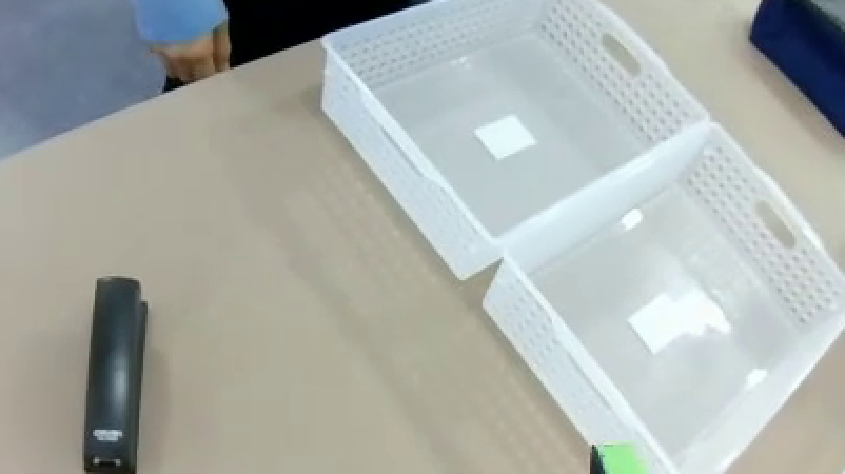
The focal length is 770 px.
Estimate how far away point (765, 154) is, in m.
0.726
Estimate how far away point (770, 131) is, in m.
0.747
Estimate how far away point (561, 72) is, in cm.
71.3
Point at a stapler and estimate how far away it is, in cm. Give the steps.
Pixel: (114, 376)
Endpoints: (87, 374), (141, 377)
Span in pixels = sqrt((141 - 87)^2 + (377 - 374)^2) = 54 px
Actual span: about 3.3 cm
Depth = focal length * actual span / span in pixels = 770 * 3.3 / 54 = 47.1 cm
